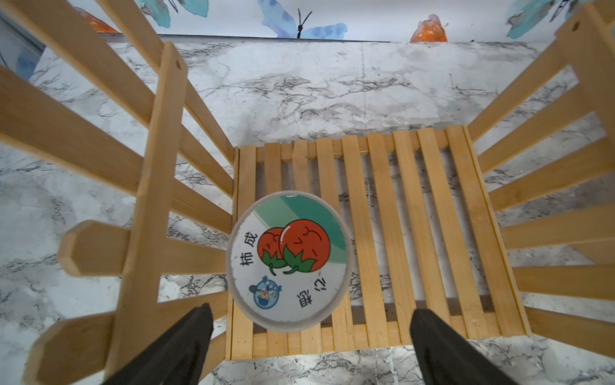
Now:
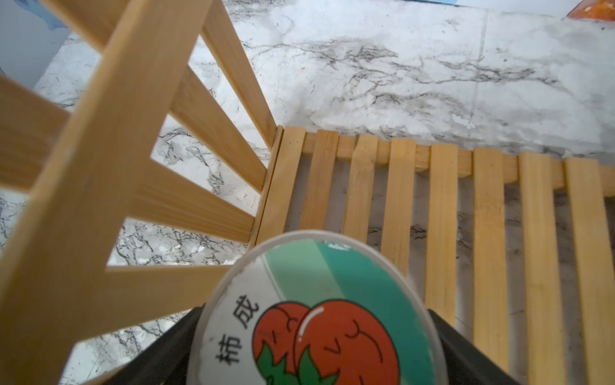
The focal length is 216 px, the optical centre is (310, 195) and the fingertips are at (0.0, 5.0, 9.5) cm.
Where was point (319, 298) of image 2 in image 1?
[287, 222]
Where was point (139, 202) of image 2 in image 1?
[174, 201]
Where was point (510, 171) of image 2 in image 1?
[389, 144]
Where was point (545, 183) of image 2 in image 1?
[408, 147]
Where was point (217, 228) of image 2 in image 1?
[211, 219]
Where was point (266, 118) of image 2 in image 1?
[225, 143]
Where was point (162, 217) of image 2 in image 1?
[184, 210]
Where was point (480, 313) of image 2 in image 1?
[387, 234]
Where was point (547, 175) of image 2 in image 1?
[409, 142]
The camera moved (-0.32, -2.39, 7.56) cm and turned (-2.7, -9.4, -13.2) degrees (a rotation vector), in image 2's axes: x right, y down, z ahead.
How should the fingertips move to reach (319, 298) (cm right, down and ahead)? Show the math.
Match in image 1: (287, 222)
Lens distortion: small
Without the rotation = (287, 222) rotated by (2.7, 9.4, 13.2) degrees = (318, 210)
Parallax in y = 210 − 298 = -88 px
Pixels from centre = 210 − 195 = 15 px
Depth = (focal length × move down − pixels from centre × move ahead) ÷ parallax = (216 × (-2.39) − 15 × 7.56) ÷ (-88) = (-516.24 − 113.4) ÷ (-88) = -629.64 ÷ (-88) = 7.2 cm
Right of the camera ≈ 0.3 cm
Down from the camera ≈ 3.2 cm
Offset = (right, down, depth) − fingertips = (0.3, 3.2, 7.2) − (0.0, 5.0, 9.5) = (0.3, -1.8, -2.3) cm
Between the fingers? no
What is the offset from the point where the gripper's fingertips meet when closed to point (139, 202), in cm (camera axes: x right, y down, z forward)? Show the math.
Match in image 1: (174, 201)
Lens distortion: small
Without the rotation = (174, 201) rotated by (2.7, 9.4, 13.2) degrees = (222, 166)
Parallax in x = 222 − 139 = 83 px
Pixels from centre = 222 − 310 = -88 px
Depth = (focal length × move right − pixels from centre × move ahead) ÷ parallax = (216 × (-0.32) − (-88) × 7.56) ÷ 83 = (-69.12 − (-665.28)) ÷ 83 = 596.16 ÷ 83 = 7.2 cm
Right of the camera = (x − centre x) × depth ÷ focal length = (139 − 310) × 7.2 ÷ 216 = -5.7 cm
Down from the camera = (y − centre y) × depth ÷ focal length = (202 − 195) × 7.2 ÷ 216 = 0.2 cm
Offset = (right, down, depth) − fingertips = (-5.7, 0.2, 7.2) − (0.0, 5.0, 9.5) = (-5.7, -4.8, -2.3) cm
Between the fingers? no
